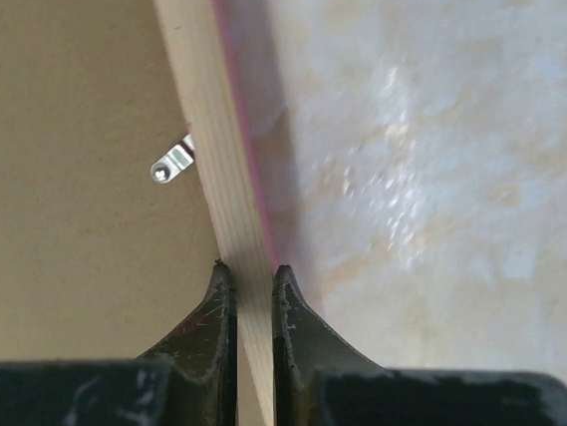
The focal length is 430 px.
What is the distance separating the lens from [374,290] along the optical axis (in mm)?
165

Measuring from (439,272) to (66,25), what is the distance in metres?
0.15

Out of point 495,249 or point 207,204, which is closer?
point 207,204

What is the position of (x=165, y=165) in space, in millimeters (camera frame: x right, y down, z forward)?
(-40, -16, 147)

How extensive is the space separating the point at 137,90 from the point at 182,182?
34mm

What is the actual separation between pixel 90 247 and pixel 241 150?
0.07m

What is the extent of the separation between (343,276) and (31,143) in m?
0.12

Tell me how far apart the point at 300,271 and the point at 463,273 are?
2.40 inches

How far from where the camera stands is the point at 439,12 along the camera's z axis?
132 millimetres

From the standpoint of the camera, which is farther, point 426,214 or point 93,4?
point 426,214

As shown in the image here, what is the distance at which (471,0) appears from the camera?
0.429ft

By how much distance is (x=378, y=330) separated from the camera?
0.563 ft

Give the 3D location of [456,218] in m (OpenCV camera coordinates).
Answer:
(0.062, 0.002, 0.154)

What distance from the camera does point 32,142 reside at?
0.481 ft

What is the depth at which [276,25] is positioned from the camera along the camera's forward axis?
135 millimetres

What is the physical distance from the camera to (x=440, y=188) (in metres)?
0.15

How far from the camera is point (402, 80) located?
13.9cm

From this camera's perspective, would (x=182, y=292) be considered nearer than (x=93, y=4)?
No

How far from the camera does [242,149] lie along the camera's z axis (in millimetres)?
134

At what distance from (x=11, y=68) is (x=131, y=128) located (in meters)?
0.04

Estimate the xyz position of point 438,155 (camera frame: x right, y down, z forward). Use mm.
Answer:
(53, -20, 147)
